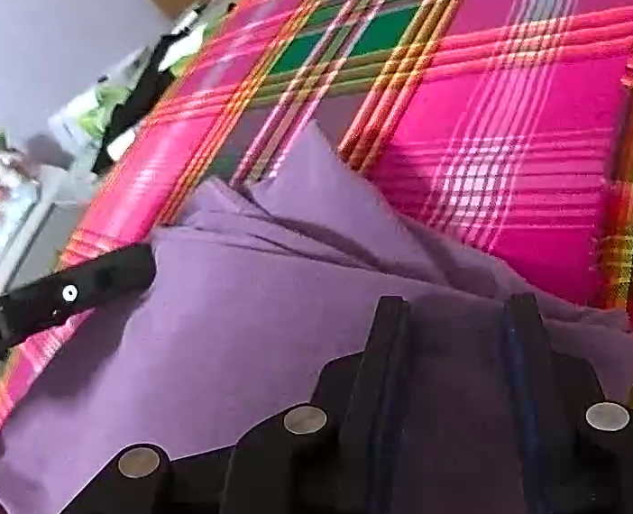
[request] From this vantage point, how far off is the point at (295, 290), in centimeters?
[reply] 17.6
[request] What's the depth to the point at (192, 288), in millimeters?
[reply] 213
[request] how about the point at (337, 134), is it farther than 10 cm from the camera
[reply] yes
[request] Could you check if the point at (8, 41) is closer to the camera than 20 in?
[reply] no
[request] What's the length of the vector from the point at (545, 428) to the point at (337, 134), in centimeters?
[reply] 20.0
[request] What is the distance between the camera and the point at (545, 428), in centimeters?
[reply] 7.9
